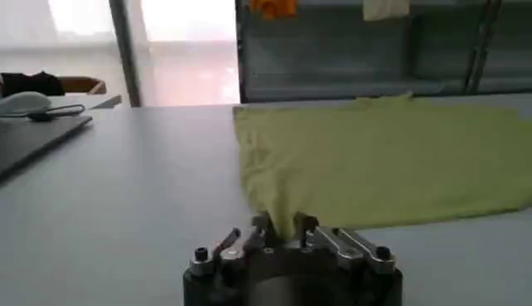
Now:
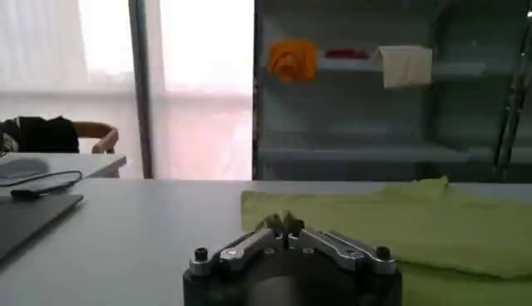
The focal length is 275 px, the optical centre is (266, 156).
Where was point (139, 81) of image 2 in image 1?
[120, 33]
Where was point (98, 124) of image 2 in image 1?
[84, 78]
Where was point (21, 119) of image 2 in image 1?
[3, 76]
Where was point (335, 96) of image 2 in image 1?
[318, 37]
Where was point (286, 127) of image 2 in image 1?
[271, 70]
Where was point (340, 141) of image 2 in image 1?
[323, 80]
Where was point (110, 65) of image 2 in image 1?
[86, 14]
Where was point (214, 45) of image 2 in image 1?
out of view
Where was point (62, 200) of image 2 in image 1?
[75, 119]
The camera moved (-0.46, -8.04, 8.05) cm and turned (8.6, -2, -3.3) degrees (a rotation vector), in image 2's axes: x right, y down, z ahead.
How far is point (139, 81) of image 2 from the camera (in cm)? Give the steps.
Match in image 1: (120, 33)
Lens distortion: small
Without the rotation = (120, 33) rotated by (-8.6, 2, 3.3) degrees = (145, 74)
Disparity in y = 74 - 81 = -7 px, too small to triangulate
Depth: about 163.3 cm
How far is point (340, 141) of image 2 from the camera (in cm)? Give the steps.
Match in image 1: (323, 80)
Lens distortion: small
Without the rotation = (323, 80) rotated by (-8.6, 2, 3.3) degrees = (334, 126)
Disparity in y = 126 - 141 = -15 px
Pixels from centre = 126 - 156 = -30 px
Depth = (focal length * move down - pixels from centre * move ahead) / disparity = (275 * (-8.04) - (-30) * 8.05) / (-15) = (-2211 - (-241.5)) / (-15) = -1969.5 / (-15) = 131.3 cm
